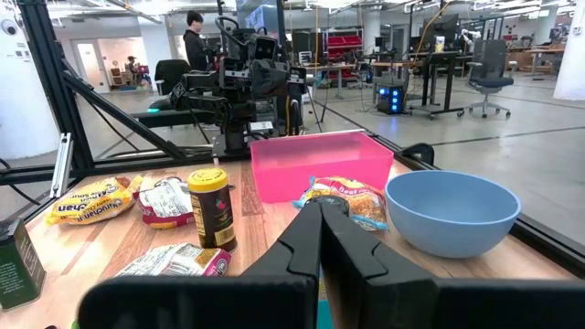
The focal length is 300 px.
What's the camera depth reading for point (x=486, y=225)? Answer in a sentence.
I'd estimate 1.0ft.
If you measured from the camera, would point (x=525, y=90) or point (x=220, y=222) be closer? Answer in a sentence.
Point (x=220, y=222) is closer to the camera.
Which is closer: point (x=30, y=111), point (x=380, y=100)? Answer in a sentence.
Point (x=30, y=111) is the nearer one.
I'm wondering how far point (x=30, y=111) is from point (x=21, y=86). Tell me briefly.
Roughly 0.9ft in a straight line.
What's the camera depth reading for point (x=73, y=207)? Answer in a sentence.
It's 1.6ft away.
Is point (x=21, y=86) nearer than 22ft to the camera or not?
yes
